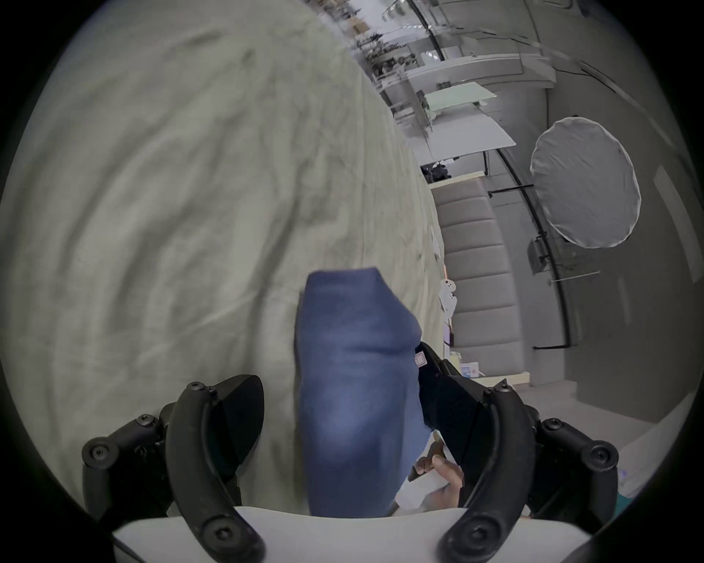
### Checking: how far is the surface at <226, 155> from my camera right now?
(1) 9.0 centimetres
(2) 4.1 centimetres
1

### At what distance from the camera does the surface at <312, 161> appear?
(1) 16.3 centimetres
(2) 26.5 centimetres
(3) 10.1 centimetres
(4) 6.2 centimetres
1

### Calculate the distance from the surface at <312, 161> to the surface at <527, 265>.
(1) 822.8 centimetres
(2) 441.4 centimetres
1

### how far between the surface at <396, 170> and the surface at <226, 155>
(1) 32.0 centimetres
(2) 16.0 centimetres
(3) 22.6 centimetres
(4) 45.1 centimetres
4

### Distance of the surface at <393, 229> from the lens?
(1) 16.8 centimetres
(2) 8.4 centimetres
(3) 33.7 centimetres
3

